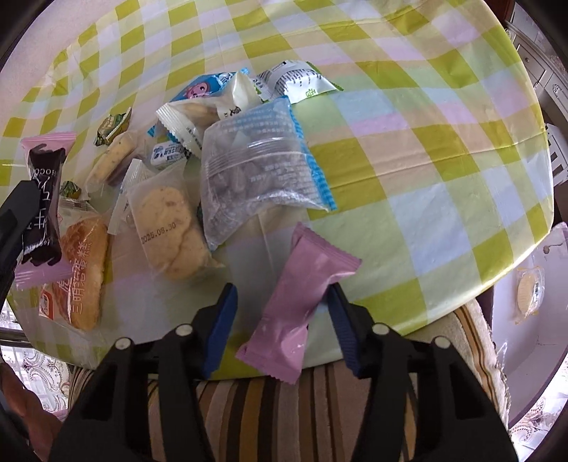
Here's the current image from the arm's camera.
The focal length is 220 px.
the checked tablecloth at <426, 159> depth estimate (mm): 141
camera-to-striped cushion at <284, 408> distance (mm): 97
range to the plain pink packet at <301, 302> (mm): 109
